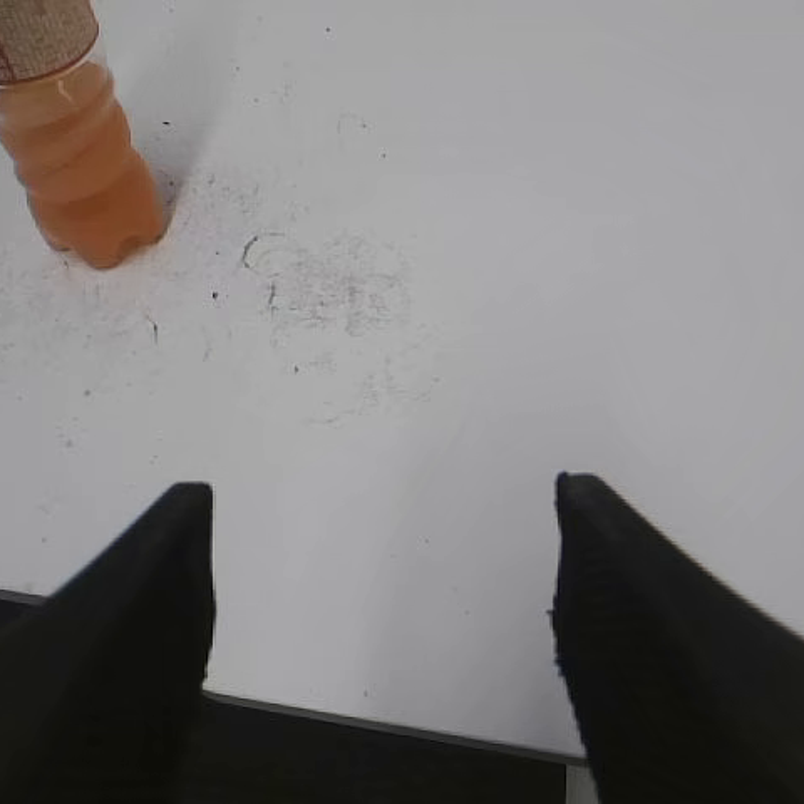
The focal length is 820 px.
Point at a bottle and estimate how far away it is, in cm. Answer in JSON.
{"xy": [30, 51], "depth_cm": 30.2}
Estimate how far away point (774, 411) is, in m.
0.372
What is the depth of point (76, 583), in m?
0.089
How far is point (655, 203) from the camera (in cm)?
44.3
